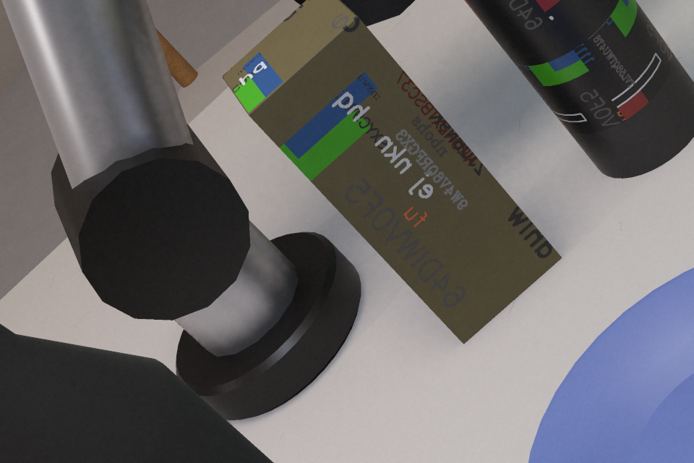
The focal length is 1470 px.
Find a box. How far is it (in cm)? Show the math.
Position in the image: (390, 164)
Opposite edges: (272, 30), (511, 302)
Size in pixels = √((511 − 272)² + (302 − 30)²) = 362 px
Actual size ≈ 21.0 cm
Distance from the camera = focal length × actual size / size in pixels = 1470 × 21.0 / 362 = 85.3 cm
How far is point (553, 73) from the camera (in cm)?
82.5
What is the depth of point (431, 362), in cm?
87.2
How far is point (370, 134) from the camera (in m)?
0.792
